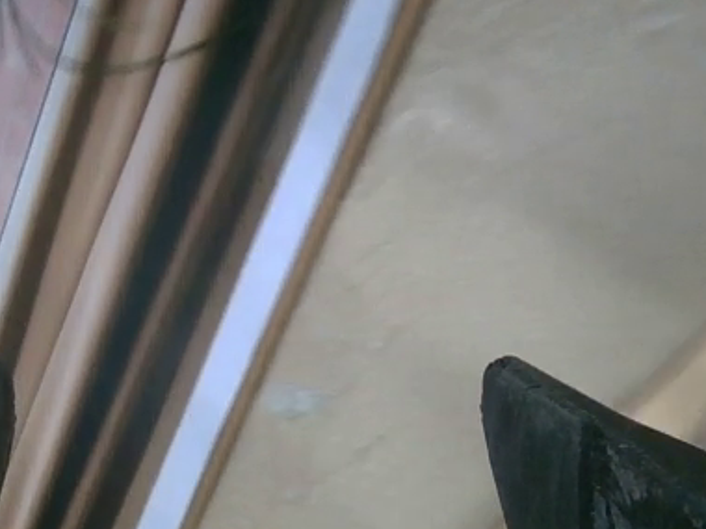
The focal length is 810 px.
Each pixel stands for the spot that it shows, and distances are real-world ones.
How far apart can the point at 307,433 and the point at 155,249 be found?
90mm

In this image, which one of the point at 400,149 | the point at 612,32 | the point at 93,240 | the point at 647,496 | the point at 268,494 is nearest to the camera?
the point at 647,496

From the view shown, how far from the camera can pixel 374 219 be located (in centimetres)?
27.2

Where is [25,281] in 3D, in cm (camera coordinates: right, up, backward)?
(-13.9, -0.7, -32.8)

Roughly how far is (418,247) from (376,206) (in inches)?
0.78

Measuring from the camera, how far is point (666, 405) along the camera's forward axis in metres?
0.241

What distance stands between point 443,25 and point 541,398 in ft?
0.550

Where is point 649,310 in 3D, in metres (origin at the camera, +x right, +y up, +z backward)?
(0.084, -0.014, -0.242)

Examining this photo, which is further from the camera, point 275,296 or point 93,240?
point 93,240

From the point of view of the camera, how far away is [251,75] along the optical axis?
28.4cm

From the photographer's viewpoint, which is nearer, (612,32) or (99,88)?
(612,32)

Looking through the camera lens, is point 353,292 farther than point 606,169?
Yes

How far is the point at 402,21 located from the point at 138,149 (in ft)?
0.362

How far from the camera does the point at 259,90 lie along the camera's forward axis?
11.17 inches

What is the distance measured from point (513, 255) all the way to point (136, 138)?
0.148 m

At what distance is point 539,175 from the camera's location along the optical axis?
252mm

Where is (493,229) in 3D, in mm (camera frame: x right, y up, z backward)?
(43, 11, -258)

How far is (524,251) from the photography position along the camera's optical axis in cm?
25.4

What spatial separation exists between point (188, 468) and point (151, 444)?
0.062 feet

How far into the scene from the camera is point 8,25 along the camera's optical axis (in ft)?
1.072

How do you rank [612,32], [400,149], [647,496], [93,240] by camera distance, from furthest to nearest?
[93,240]
[400,149]
[612,32]
[647,496]

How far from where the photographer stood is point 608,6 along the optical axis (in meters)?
0.244

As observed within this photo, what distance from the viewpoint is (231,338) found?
29.1 cm
